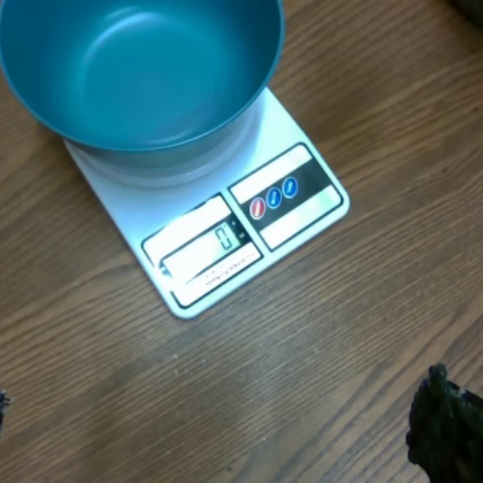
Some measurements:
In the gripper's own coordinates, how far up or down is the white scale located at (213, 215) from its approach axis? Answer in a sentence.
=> The up/down move of the end effector in its own frame that lines it up with the white scale located at (213, 215) is 4.7 centimeters down.
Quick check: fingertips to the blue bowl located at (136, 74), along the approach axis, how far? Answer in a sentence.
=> The approach-axis offset between the TCP and the blue bowl is 26.6 centimeters.
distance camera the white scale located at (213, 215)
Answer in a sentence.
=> The distance between the lens and the white scale is 31.1 centimeters.
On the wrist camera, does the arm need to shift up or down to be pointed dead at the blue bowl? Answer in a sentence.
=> In my own camera frame, to point at the blue bowl I have to go up.
